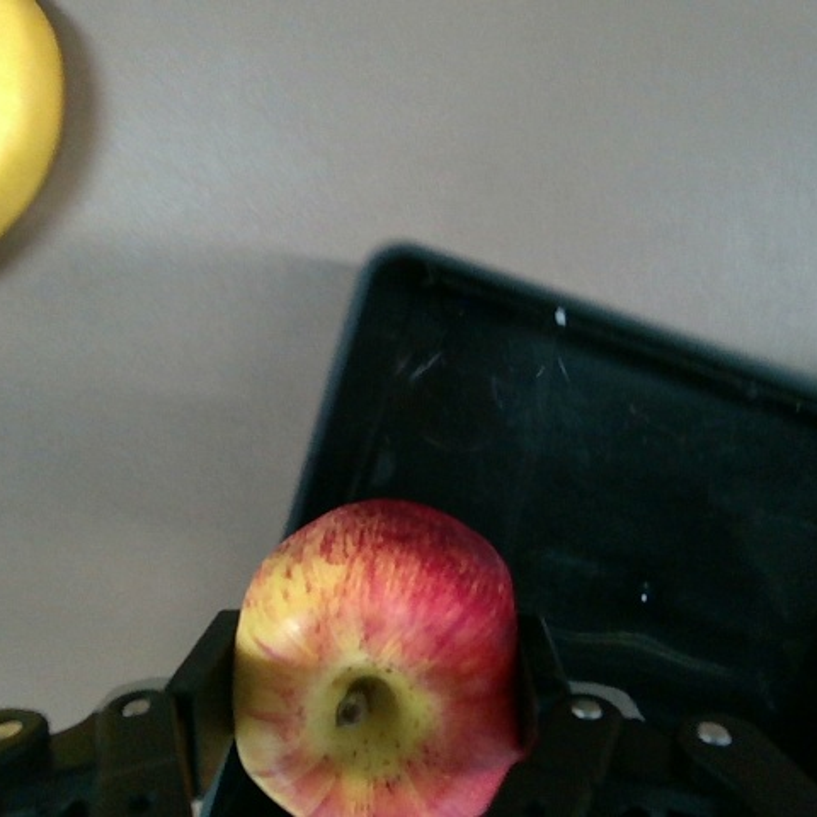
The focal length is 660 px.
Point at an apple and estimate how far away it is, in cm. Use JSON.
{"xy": [375, 642], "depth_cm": 13.0}
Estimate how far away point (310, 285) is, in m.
0.305
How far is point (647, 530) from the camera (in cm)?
31.3
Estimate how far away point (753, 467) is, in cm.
30.2
